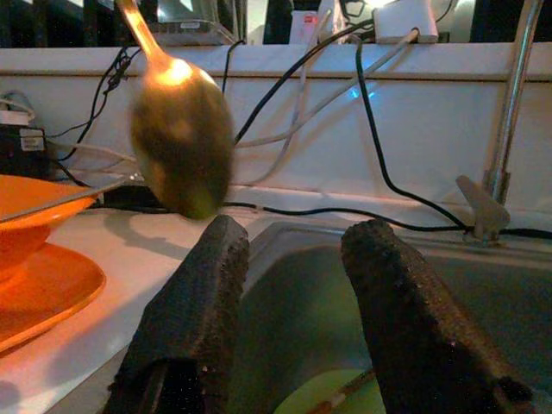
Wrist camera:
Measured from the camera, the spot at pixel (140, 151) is 5 inches away.
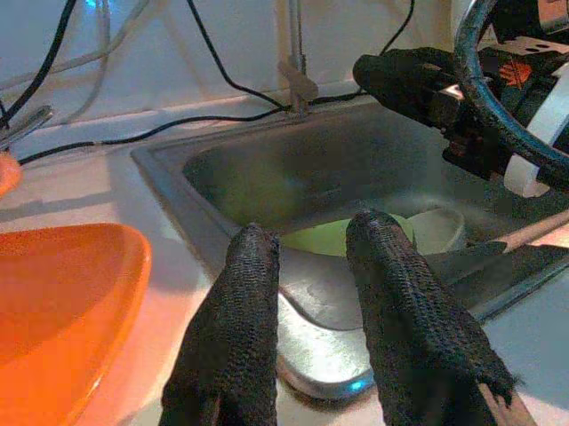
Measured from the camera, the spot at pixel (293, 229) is 22 inches away.
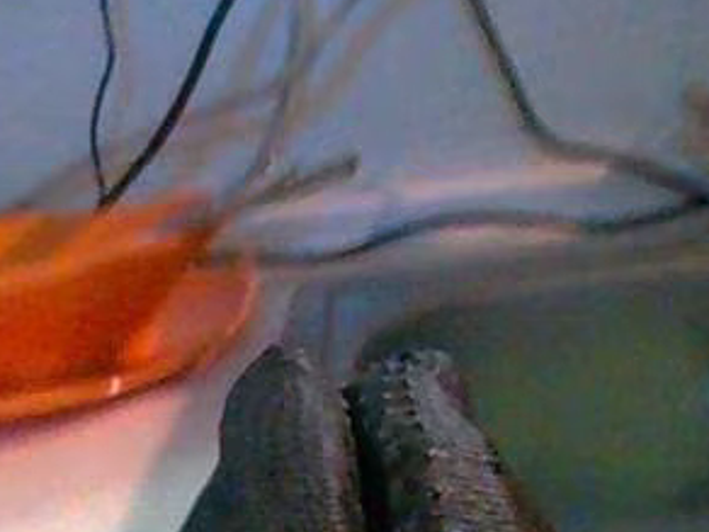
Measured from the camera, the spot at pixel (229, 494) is 3 inches away.
